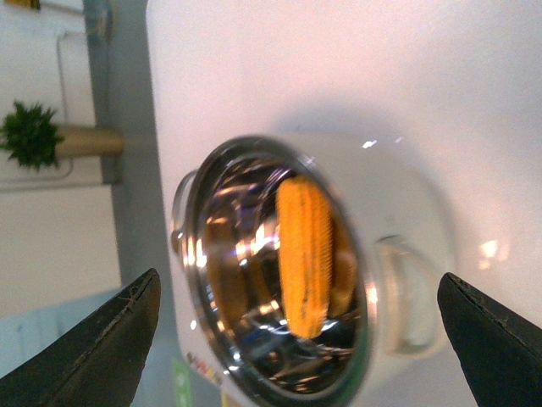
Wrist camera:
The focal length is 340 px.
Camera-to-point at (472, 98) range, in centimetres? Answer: 28.8
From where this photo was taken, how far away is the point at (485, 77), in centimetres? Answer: 27.9
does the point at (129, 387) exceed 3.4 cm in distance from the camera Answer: yes
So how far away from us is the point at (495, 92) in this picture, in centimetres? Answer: 27.4
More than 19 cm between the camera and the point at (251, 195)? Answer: yes
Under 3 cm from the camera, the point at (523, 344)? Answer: no
